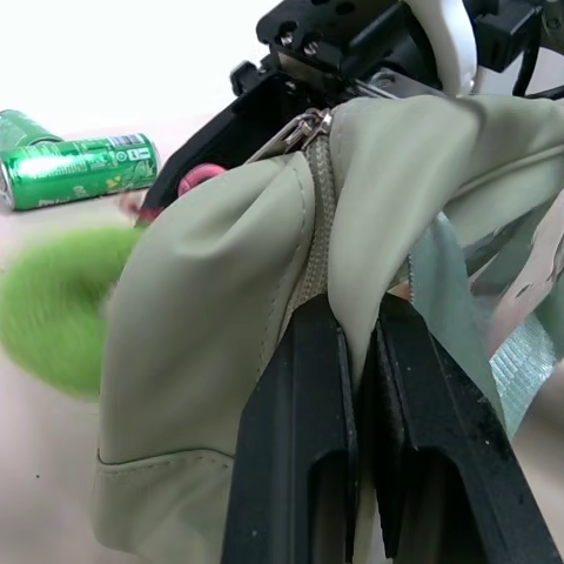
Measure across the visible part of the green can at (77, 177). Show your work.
True size ≈ 5.5 cm
Endpoints: (71, 141), (81, 199)
Size in the image = sqrt((81 - 71)^2 + (199 - 141)^2) = 59 px
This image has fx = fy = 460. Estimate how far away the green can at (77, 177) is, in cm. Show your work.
Distance = focal length * true size / size in the image = 460 * 5.5 / 59 = 42.9 cm
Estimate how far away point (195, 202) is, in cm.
9.8
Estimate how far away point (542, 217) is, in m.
0.160
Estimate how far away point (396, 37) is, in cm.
14.4
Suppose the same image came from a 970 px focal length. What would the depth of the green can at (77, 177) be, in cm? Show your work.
Distance = focal length * true size / size in the image = 970 * 5.5 / 59 = 90.4 cm
